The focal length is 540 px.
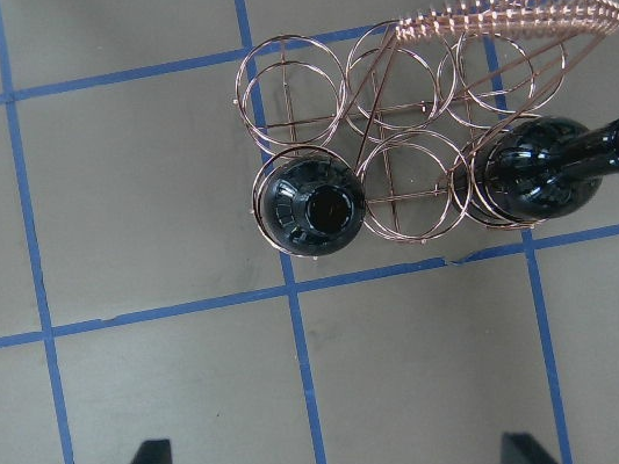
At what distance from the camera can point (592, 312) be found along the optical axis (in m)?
0.537

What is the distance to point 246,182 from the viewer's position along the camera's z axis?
53.4 cm

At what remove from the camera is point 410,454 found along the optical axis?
0.526 metres

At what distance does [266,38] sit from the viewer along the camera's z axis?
54.2cm

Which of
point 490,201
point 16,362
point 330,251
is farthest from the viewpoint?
point 16,362

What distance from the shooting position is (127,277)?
0.527m

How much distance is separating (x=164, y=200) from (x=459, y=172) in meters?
0.279

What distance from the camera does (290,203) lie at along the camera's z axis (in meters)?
0.356

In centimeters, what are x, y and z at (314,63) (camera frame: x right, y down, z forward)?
(0.4, -16.7, 54.0)

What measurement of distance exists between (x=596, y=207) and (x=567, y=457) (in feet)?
0.815

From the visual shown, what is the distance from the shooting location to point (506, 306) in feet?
1.755

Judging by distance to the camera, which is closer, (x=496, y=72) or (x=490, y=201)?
(x=490, y=201)

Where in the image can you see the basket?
(430, 123)

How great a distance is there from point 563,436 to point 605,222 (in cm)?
21.5

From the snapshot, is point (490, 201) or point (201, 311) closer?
point (490, 201)

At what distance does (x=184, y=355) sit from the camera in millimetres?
525

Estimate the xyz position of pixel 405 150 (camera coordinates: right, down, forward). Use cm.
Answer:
(9.5, -8.1, 53.9)

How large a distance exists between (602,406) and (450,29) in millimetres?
465
